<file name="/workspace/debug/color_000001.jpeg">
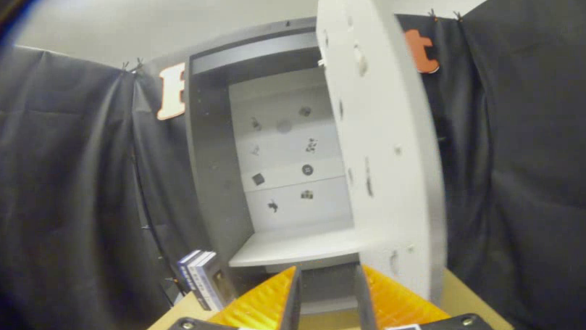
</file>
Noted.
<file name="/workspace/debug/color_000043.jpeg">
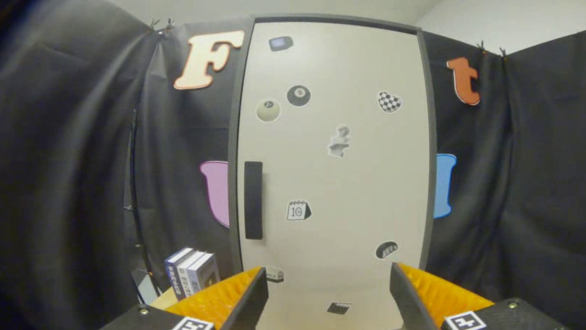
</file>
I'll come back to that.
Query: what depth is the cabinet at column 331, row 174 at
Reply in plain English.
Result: I'd estimate 39.8 centimetres.
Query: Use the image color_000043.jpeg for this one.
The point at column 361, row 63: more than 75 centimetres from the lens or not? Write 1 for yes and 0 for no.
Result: 0
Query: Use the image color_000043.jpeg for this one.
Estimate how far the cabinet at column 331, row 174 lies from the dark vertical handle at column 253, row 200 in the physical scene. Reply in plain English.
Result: About 14.2 centimetres.
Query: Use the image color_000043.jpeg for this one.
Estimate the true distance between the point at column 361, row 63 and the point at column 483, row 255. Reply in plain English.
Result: ~124.8 centimetres
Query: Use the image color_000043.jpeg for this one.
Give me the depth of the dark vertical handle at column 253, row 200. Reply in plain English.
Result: Its depth is about 38.4 centimetres.
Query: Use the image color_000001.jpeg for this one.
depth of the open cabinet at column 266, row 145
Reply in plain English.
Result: I'd estimate 81.5 centimetres.
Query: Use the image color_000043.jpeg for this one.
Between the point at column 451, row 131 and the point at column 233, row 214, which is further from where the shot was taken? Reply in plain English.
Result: It's the point at column 451, row 131.
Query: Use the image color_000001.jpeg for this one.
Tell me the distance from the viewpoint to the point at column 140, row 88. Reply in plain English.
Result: 106.3 centimetres or so.
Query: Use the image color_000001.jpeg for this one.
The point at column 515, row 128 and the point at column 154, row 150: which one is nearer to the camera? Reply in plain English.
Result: The point at column 515, row 128 is nearer the lens.
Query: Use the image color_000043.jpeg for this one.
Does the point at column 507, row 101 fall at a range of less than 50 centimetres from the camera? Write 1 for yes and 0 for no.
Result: 0
